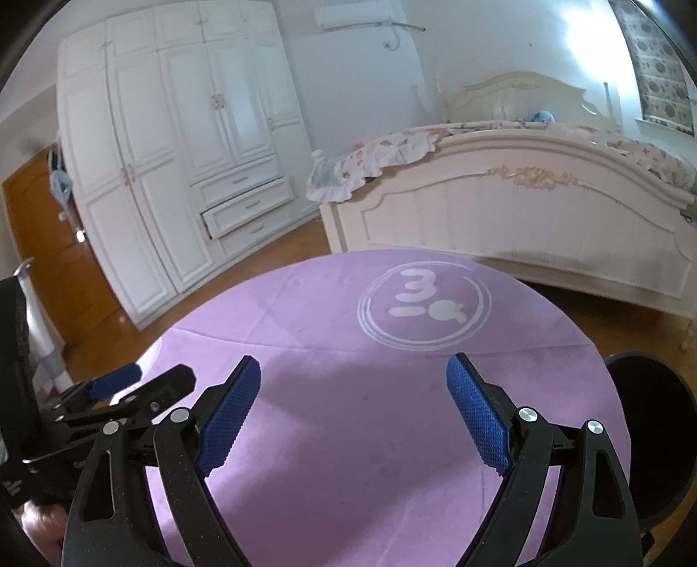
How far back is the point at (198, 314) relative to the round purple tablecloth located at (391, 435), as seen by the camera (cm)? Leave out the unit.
20.1
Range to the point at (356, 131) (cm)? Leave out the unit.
249.1
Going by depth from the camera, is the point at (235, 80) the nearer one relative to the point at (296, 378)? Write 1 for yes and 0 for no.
0
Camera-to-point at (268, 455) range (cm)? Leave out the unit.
17.7
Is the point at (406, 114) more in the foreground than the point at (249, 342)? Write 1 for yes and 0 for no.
0
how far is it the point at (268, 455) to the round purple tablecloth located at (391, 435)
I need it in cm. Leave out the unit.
9.8
